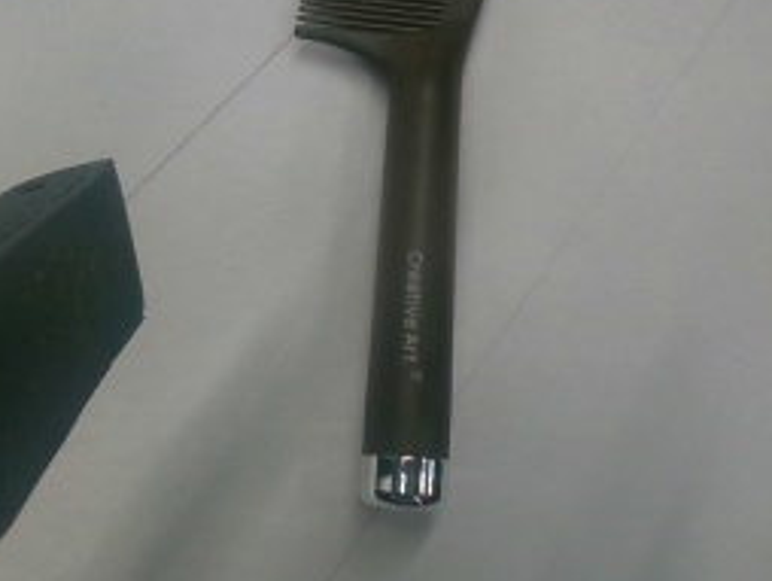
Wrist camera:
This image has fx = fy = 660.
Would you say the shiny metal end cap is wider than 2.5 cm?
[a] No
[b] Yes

[a] No

